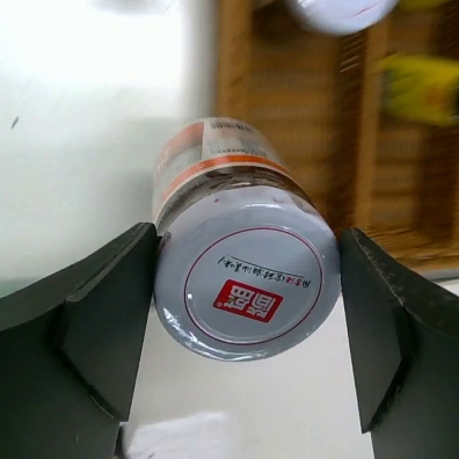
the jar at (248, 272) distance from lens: 138 millimeters
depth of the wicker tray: 391 millimeters
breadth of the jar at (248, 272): 52 millimeters
